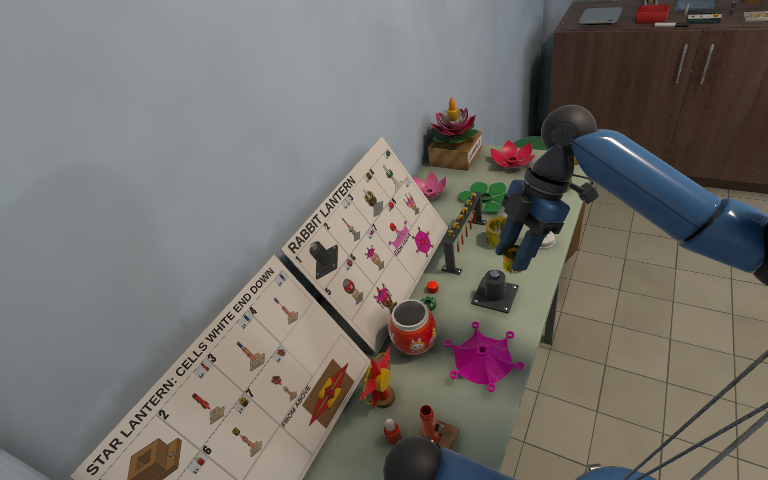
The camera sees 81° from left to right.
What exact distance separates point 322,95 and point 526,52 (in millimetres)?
1817

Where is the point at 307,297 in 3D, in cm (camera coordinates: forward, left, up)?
(84.9, 14.5, -10.9)

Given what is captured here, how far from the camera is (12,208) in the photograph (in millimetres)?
499

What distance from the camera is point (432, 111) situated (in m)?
1.45

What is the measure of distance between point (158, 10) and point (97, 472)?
61.2 centimetres

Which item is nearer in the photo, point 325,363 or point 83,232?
point 83,232

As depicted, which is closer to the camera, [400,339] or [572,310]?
[400,339]

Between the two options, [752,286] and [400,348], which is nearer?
[400,348]

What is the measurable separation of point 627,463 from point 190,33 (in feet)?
5.42

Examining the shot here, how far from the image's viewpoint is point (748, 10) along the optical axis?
1948mm

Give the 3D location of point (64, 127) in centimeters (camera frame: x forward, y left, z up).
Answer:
(52.9, 37.7, 13.3)

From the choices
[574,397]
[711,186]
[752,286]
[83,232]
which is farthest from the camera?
[711,186]

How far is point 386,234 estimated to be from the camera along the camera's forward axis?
40.47 inches

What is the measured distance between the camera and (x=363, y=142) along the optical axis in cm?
111.8

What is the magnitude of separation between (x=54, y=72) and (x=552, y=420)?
164.9cm

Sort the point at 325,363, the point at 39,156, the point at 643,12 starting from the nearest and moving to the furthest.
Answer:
the point at 39,156
the point at 325,363
the point at 643,12

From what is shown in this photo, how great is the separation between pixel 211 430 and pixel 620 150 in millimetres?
719

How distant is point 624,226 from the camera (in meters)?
2.22

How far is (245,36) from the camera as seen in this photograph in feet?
2.41

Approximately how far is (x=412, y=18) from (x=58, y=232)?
3.323 feet

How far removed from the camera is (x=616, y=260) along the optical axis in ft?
6.76

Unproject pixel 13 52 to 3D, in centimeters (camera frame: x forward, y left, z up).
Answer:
(47.3, 39.1, 19.8)

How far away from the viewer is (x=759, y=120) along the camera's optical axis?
1996 mm
